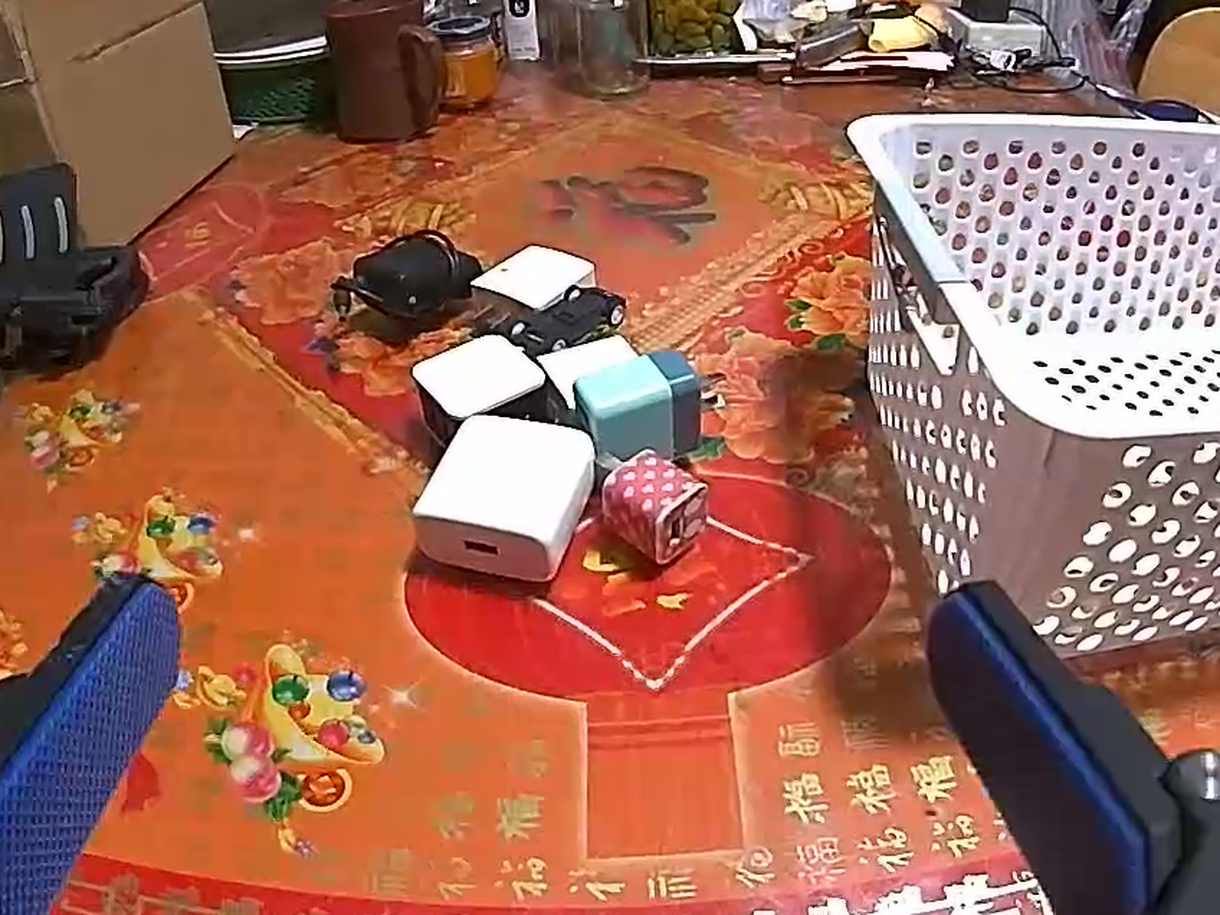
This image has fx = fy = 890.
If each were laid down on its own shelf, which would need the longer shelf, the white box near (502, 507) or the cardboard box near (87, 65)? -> the cardboard box
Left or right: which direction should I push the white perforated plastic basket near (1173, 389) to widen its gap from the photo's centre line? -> right
